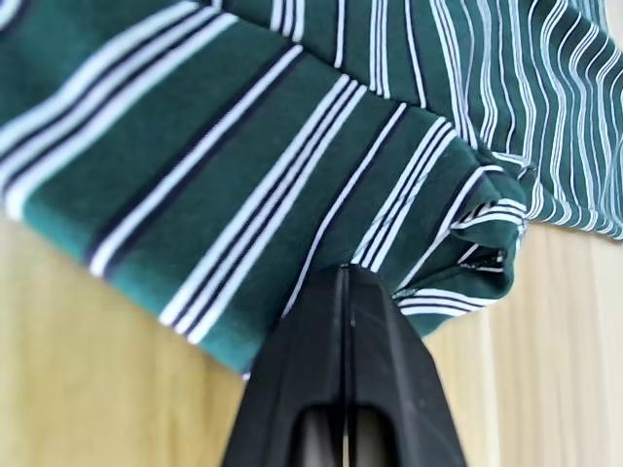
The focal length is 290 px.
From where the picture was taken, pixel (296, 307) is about 2.8 inches away.
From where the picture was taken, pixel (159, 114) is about 3.3 inches away.
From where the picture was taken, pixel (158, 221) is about 3.3 inches away.
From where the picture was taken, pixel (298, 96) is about 3.9 inches away.
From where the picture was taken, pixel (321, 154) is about 4.0 inches away.
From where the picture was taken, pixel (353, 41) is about 4.6 inches away.
